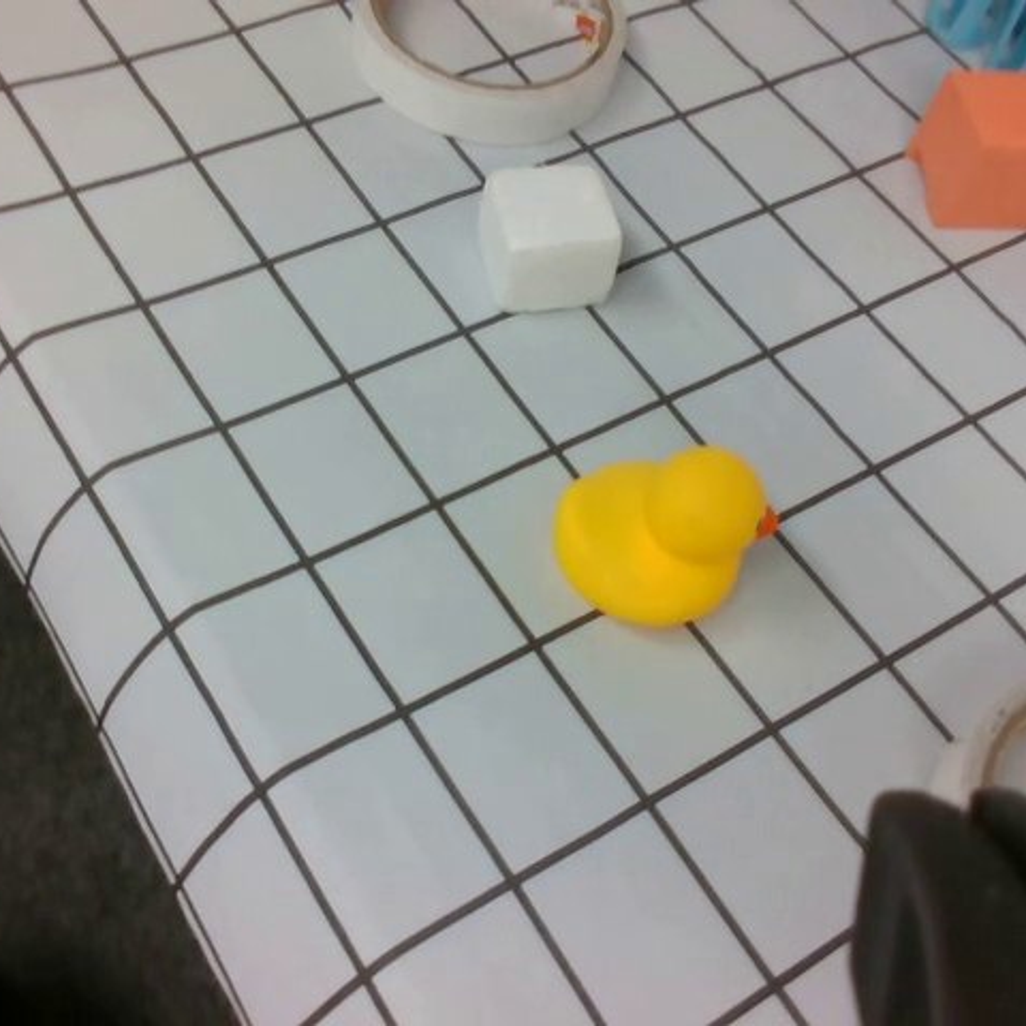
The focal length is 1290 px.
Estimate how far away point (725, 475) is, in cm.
32.0
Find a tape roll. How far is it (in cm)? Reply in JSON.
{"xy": [1024, 723], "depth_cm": 32.7}
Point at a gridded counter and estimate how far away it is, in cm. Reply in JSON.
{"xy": [296, 428], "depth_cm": 36.6}
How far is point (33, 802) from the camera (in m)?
1.02
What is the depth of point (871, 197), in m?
0.45
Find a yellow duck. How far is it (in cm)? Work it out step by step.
Position in the image: (659, 533)
Edges: (650, 462), (685, 623)
Span in pixels = √((685 − 650)² + (623 − 462)²) = 165 px
True span ≈ 4.4 cm
Distance from the camera = focal length × true span ÷ span in pixels = 1290 × 4.4 ÷ 165 = 34.4 cm
